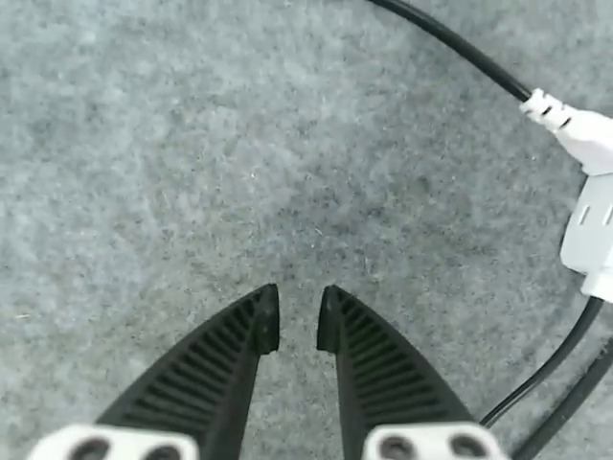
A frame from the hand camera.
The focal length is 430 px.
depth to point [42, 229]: 14.4 centimeters
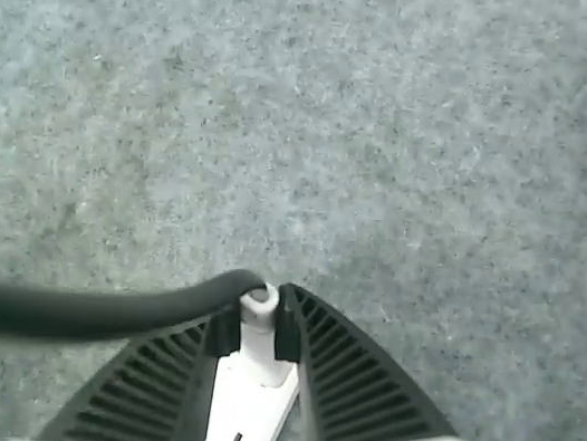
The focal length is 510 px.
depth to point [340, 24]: 20.1 centimeters
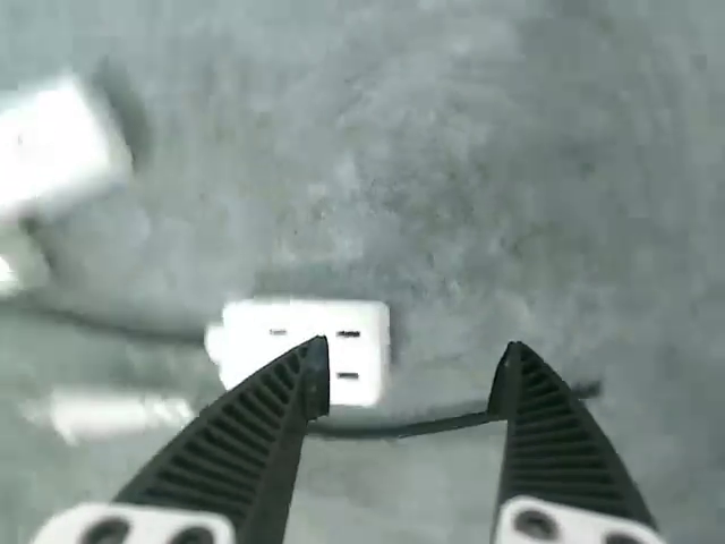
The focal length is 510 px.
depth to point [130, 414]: 17.3 centimeters
